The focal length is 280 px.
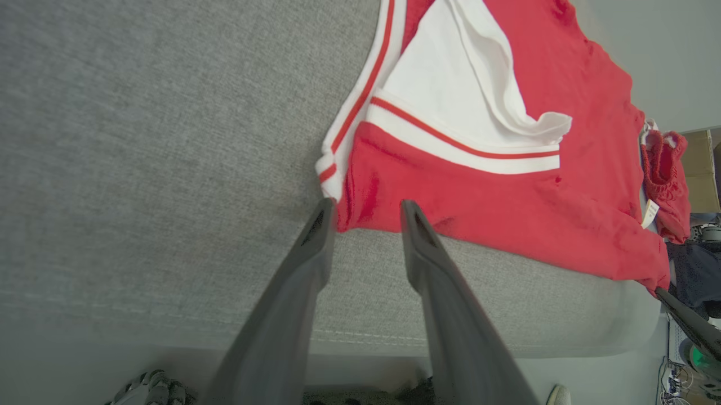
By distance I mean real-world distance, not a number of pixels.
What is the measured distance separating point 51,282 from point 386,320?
138 mm

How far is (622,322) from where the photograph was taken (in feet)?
1.030

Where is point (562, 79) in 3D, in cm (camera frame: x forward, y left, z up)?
(21.2, -16.1, 9.3)

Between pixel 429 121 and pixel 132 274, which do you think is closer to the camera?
pixel 132 274

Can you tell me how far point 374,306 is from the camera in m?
0.143

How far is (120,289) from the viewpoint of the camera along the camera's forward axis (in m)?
0.093

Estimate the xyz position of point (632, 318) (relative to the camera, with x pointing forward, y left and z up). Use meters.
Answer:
(0.332, -0.350, -0.157)

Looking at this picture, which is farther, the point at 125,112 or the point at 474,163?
the point at 474,163

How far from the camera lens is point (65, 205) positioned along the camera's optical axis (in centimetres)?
8.2

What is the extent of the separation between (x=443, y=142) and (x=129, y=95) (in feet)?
0.443

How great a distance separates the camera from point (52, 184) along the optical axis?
0.080 meters

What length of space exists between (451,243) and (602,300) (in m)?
0.234

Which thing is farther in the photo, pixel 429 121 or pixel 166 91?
pixel 429 121

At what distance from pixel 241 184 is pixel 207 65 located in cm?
4.4

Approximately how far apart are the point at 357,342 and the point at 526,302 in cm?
14.0

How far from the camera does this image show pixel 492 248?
0.602 ft

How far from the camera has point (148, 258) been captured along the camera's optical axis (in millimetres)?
95

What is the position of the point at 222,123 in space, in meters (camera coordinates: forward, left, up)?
(0.099, 0.049, 0.026)

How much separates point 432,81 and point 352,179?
0.235 feet

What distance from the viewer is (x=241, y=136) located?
0.103m

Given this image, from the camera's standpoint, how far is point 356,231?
0.131 meters
